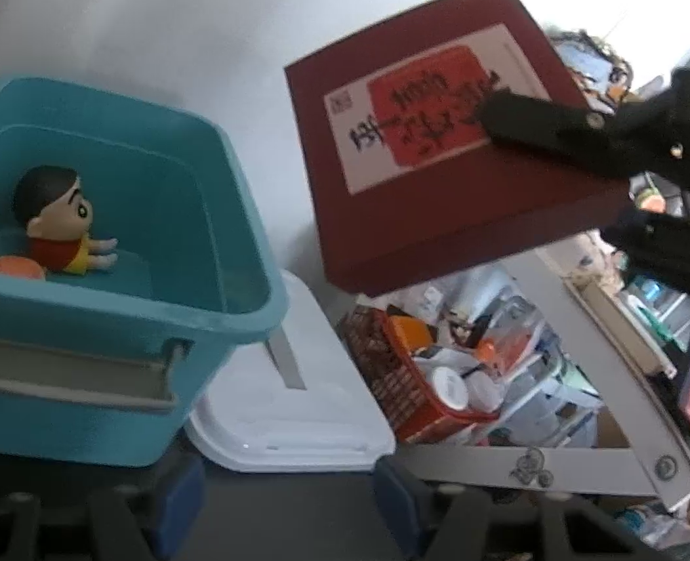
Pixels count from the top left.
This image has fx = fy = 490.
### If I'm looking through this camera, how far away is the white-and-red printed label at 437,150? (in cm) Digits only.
15.9

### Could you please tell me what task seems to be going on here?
Moving a dark red box with a gripper

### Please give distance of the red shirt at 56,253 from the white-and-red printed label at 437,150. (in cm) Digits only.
33.0

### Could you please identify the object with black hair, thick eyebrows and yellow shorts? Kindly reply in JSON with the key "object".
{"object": "toy figure"}

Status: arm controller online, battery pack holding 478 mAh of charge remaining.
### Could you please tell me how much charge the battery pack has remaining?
478 mAh

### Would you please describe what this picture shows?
A black gripper holds a dark red box with a white and red label near a teal plastic bin containing a toy figure, with a white lid beside it and a cluttered basket of items in the background.

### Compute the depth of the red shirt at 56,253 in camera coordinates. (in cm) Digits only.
35.3

